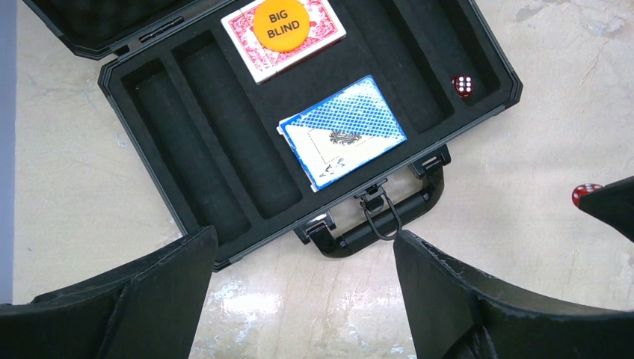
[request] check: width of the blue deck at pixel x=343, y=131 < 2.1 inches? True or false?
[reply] False.
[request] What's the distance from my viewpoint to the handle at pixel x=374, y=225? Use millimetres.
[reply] Around 316 millimetres.
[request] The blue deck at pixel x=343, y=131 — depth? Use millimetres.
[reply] Around 277 millimetres.
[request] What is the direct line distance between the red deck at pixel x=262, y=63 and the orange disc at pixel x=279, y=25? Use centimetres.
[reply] Around 3.6 centimetres.
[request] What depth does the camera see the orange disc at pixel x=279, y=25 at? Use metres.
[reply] Around 0.279 metres.
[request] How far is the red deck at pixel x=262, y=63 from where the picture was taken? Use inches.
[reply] Around 11.0 inches.
